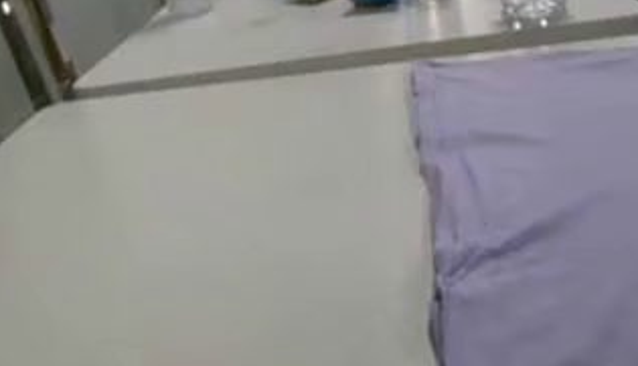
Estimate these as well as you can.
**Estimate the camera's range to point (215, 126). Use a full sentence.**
Measured from the camera, point (215, 126) is 21.9 inches away.

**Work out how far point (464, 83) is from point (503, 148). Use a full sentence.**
The segment joining point (464, 83) and point (503, 148) has a length of 4.7 inches.

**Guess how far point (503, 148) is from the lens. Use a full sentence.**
The camera depth at point (503, 148) is 16.9 inches.

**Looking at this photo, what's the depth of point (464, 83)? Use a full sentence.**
In camera coordinates, point (464, 83) has a depth of 21.1 inches.

